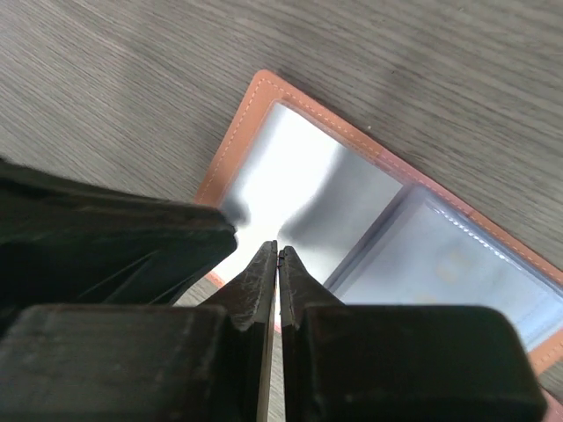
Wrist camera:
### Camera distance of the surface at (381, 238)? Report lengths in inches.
about 5.8 in

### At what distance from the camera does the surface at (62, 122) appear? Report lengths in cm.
about 21.5 cm

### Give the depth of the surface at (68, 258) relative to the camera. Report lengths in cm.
about 10.0 cm

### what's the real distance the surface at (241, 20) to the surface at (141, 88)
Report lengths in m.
about 0.068 m

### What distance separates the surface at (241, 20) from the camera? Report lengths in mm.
about 154 mm

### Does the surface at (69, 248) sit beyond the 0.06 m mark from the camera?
yes

